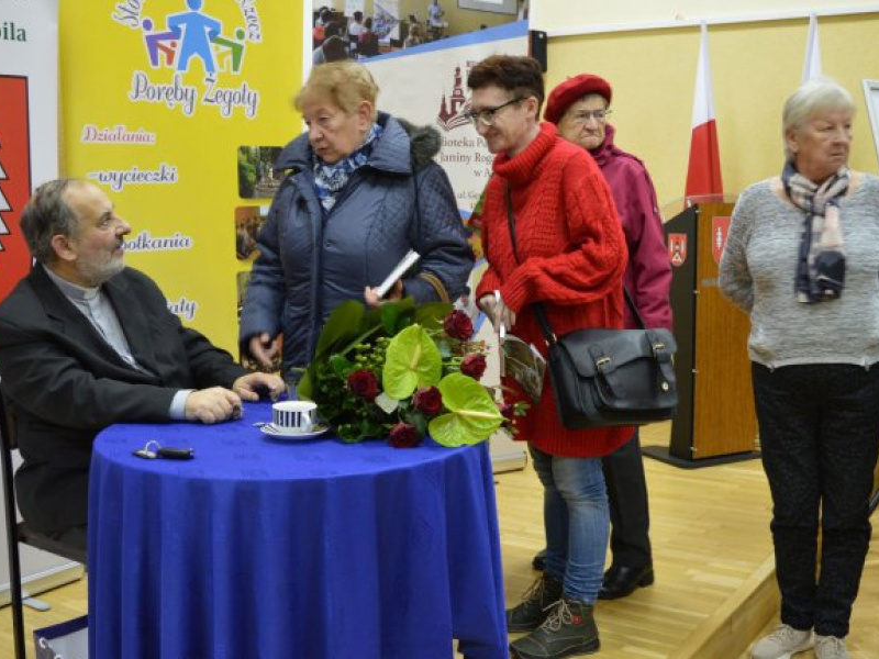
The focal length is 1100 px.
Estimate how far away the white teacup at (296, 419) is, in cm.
209.6
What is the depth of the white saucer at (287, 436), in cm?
211.5
